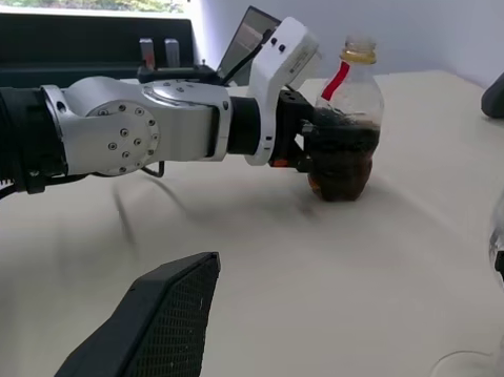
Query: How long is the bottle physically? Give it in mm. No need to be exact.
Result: 151 mm
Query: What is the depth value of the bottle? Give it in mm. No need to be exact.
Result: 372 mm
